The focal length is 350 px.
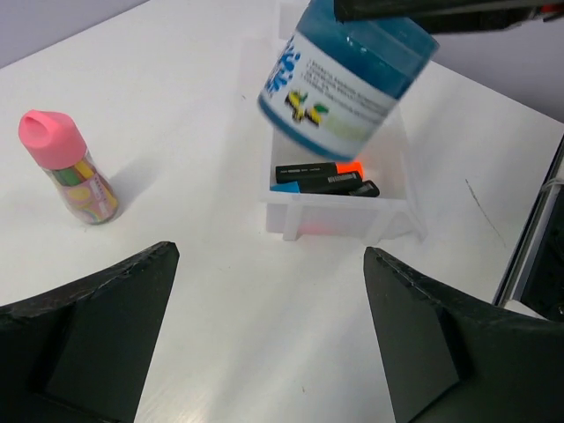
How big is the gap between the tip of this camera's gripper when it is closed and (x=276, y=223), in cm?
21.4

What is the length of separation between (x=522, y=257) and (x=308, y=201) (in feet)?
0.874

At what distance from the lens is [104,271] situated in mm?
108

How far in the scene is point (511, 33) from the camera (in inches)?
20.94

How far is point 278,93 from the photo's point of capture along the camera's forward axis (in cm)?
17.1

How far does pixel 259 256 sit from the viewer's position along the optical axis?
1.199 ft

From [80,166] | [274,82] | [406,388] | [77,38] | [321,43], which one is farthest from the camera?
[77,38]

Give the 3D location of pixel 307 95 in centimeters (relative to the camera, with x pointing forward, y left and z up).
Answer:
(16.2, -1.2, 5.6)

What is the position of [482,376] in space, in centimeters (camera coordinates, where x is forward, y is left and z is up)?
(6.1, -3.6, -2.9)

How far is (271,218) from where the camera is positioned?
0.358 meters

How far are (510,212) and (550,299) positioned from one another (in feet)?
0.375

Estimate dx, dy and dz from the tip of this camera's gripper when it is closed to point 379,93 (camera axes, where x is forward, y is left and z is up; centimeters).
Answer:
(0.8, -5.0, 7.2)

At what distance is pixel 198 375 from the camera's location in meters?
0.300

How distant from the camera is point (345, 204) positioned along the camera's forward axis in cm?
31.6

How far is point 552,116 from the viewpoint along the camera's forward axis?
0.572m

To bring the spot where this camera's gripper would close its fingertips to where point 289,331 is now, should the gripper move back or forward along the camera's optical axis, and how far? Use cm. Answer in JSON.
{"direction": "forward", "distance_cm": 17.7}

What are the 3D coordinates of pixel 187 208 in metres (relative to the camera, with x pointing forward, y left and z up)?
(0.390, 0.107, 0.007)

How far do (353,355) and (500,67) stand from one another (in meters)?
0.542

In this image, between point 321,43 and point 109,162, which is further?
point 109,162

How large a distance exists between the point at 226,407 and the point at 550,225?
412 mm

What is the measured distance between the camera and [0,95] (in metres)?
0.462

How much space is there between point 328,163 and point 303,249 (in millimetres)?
116

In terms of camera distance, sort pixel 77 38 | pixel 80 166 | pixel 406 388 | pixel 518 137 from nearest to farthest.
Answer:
pixel 406 388
pixel 80 166
pixel 518 137
pixel 77 38

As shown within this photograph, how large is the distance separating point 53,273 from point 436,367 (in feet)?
1.206

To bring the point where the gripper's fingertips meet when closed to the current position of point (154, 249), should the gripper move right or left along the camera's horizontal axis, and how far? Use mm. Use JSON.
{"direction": "left", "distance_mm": 44}

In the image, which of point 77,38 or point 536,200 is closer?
point 536,200

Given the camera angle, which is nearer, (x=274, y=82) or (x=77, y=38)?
(x=274, y=82)
